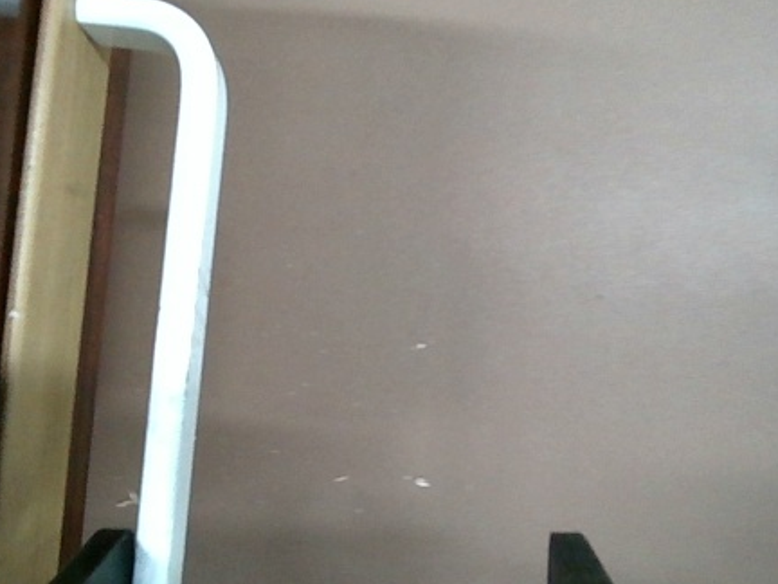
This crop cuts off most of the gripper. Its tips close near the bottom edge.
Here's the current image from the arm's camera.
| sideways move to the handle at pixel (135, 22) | 4.3 centimetres to the left |
